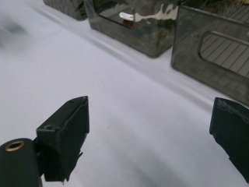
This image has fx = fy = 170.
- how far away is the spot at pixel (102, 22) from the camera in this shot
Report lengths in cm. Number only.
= 26
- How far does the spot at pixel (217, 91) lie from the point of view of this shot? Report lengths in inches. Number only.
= 7
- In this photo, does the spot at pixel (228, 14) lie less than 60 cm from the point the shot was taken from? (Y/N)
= Y
